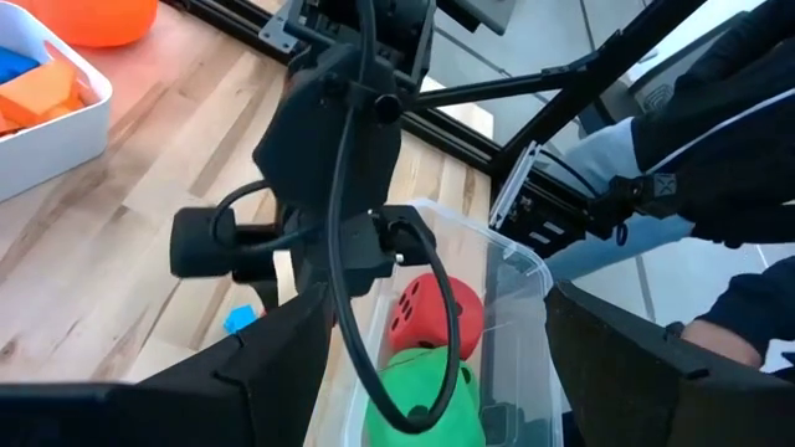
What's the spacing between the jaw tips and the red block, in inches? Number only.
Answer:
12.9
